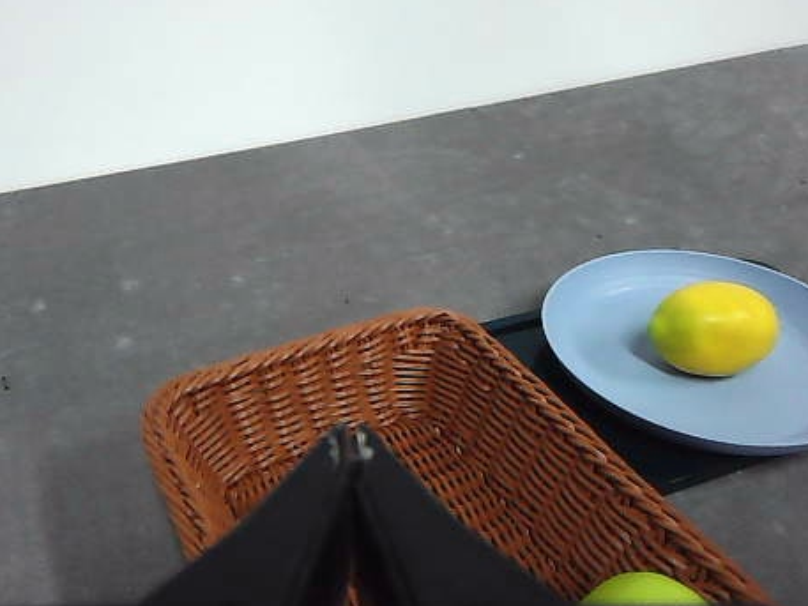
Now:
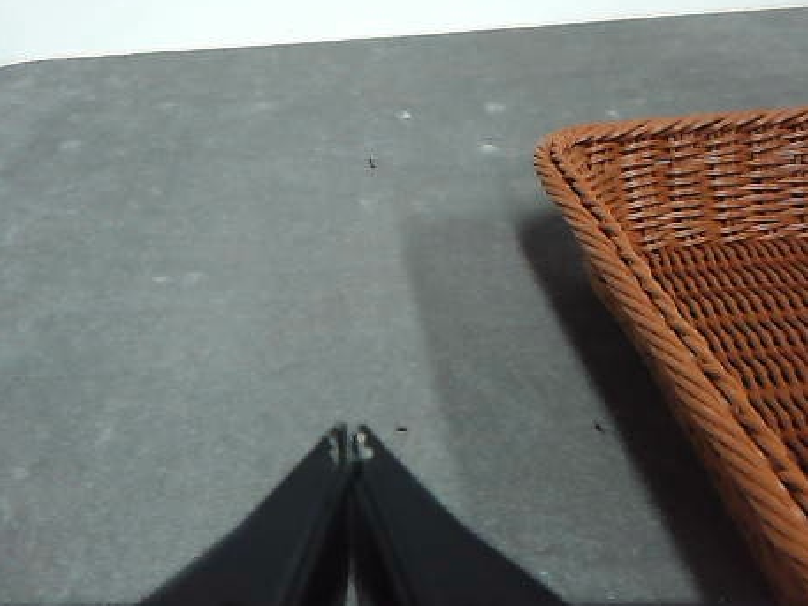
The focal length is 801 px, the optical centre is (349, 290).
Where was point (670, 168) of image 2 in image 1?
[268, 396]
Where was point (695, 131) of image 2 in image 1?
[282, 362]
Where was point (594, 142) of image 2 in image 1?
[199, 390]
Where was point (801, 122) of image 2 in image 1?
[365, 337]
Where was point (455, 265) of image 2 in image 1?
[92, 514]
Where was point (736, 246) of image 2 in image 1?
hidden
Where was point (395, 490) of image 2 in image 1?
on the gripper
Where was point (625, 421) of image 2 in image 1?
out of view
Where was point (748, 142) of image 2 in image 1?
[327, 361]
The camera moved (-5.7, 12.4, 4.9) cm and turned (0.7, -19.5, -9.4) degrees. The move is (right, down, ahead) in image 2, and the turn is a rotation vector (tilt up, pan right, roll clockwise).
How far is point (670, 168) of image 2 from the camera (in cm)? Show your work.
In image 1: (268, 396)
Lens distortion: small
Corrected for the turn = (268, 396) rotated by (-0.7, 19.5, 9.4) degrees = (526, 416)
Shift in y = 416 - 168 = 248 px
Pixels from centre = 416 - 290 = 126 px
Depth = (focal length × move down - pixels from centre × move ahead) / shift = (801 × 12.4 - 126 × 4.9) / 248 = (9932.4 - 617.4) / 248 = 9315 / 248 = 37.6 cm
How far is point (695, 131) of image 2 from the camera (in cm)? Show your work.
In image 1: (282, 362)
Lens distortion: small
Corrected for the turn = (282, 362) rotated by (-0.7, 19.5, 9.4) degrees = (546, 385)
Shift in y = 385 - 131 = 254 px
Pixels from centre = 385 - 290 = 95 px
Depth = (focal length × move down - pixels from centre × move ahead) / shift = (801 × 12.4 - 95 × 4.9) / 254 = (9932.4 - 465.5) / 254 = 9466.9 / 254 = 37.3 cm
